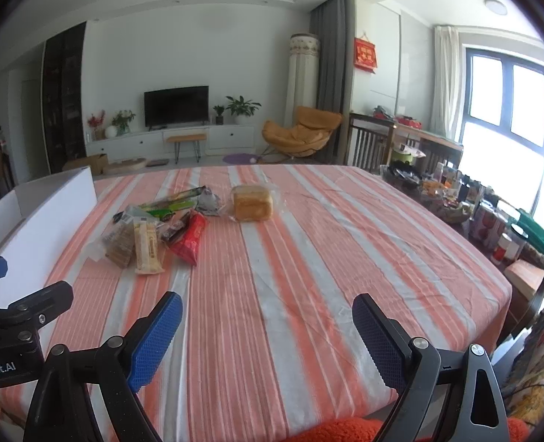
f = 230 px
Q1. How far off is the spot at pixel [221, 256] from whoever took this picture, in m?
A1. 0.325 m.

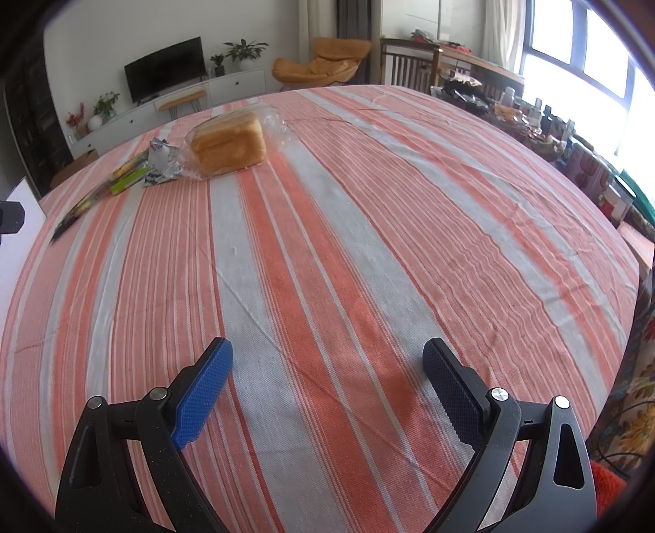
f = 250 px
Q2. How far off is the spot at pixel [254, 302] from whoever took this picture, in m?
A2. 0.135 m.

